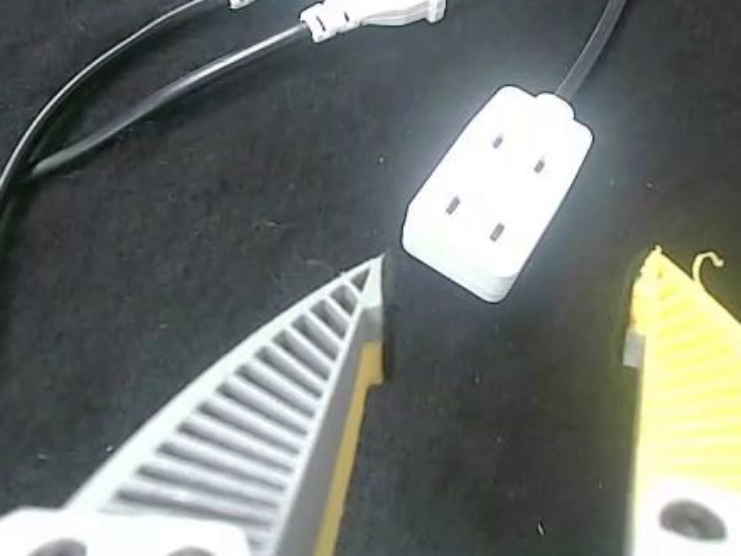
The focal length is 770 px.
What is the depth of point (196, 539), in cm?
6.9
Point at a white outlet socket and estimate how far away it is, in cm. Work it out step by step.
Position in the image: (500, 186)
Edges: (445, 153), (553, 217)
Span in pixels = √((553 − 445)² + (217 − 153)²) = 126 px
Real span ≈ 3.0 cm
Distance from the camera = focal length × real span / span in pixels = 770 × 3.0 / 126 = 18.3 cm
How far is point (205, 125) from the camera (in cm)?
20.2
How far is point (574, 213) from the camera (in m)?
0.203
